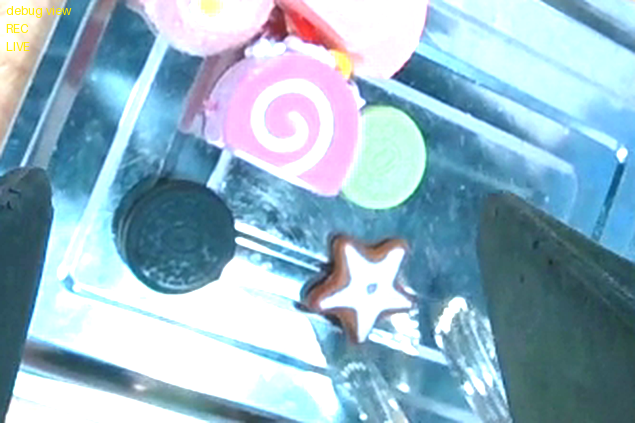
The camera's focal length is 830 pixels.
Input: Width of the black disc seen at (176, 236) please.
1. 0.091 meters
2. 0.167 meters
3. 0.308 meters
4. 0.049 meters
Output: 4
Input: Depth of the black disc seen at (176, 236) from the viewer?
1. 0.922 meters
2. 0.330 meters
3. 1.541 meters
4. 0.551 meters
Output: 2
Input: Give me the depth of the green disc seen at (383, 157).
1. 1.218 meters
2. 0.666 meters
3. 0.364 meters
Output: 3
